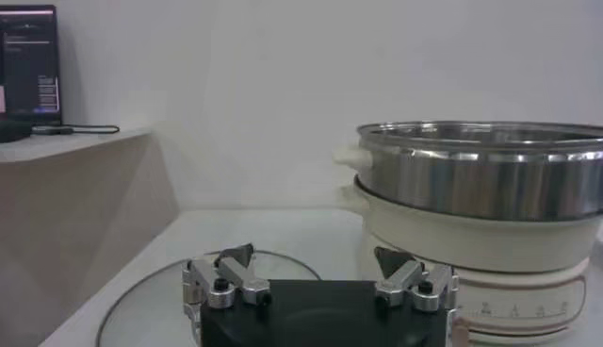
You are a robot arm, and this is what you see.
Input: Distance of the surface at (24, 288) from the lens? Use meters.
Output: 0.844 meters
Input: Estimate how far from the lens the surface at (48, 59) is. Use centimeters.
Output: 65.6 centimeters
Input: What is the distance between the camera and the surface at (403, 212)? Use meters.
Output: 0.343 meters
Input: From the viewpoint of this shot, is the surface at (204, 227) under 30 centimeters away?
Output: no
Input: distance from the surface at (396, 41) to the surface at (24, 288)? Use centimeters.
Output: 114.8 centimeters
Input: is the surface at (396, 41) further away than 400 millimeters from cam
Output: yes
